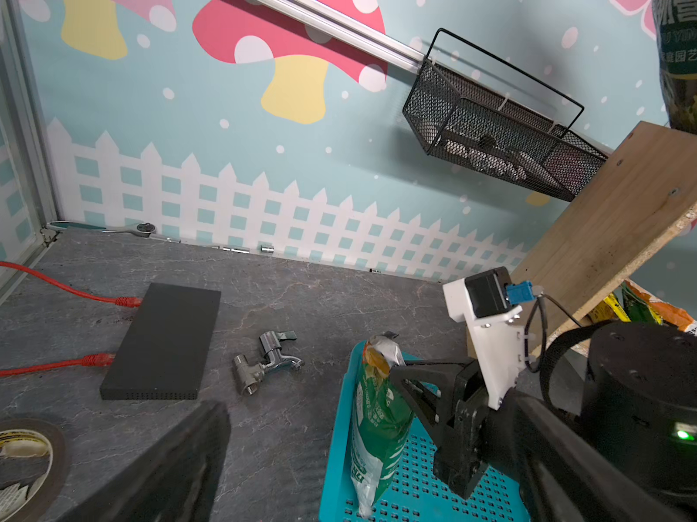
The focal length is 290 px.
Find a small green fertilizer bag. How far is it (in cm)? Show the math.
Pixel: (376, 425)
Opposite edges: (350, 424), (409, 431)
Size in pixels = sqrt((409 - 350)**2 + (431 - 424)**2) = 59 px
Real size ~ 6.2 cm
Distance from the camera = focal length * real size / size in pixels = 290 * 6.2 / 59 = 30.5 cm
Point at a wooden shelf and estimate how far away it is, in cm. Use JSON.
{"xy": [611, 216], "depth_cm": 42.8}
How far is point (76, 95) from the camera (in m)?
0.43
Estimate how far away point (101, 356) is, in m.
0.36
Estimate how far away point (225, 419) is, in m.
0.10
